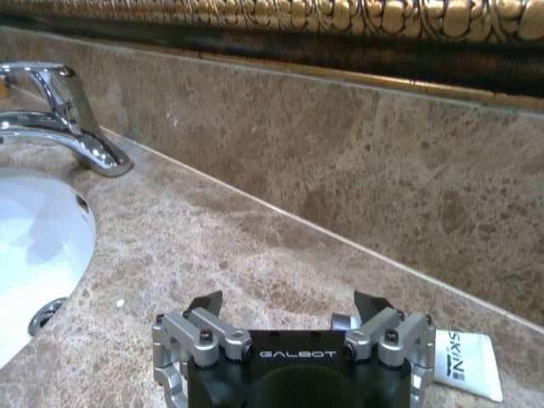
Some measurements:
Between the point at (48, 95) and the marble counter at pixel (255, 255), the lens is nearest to the marble counter at pixel (255, 255).
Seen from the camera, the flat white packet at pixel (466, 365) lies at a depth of 19.2 cm.
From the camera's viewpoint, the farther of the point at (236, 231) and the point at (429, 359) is the point at (236, 231).
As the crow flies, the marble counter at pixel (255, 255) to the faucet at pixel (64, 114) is 34.4 cm.
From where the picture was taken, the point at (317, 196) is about 30.7 cm away.
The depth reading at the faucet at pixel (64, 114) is 40.7 cm.
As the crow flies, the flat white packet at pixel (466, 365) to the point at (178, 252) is 26.7 cm.
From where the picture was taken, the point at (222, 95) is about 34.2 cm away.
